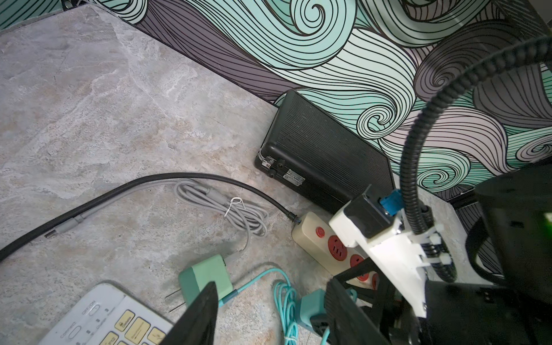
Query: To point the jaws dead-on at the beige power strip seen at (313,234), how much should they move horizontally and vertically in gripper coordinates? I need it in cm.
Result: 6.3 to the right / 11.9 down
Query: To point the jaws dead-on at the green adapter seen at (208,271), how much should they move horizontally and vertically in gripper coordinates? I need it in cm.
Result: 6.8 to the left / 8.8 down
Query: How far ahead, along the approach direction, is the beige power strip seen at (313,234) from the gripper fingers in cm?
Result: 16.3
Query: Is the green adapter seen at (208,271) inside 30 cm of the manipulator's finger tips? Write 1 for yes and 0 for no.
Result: 1
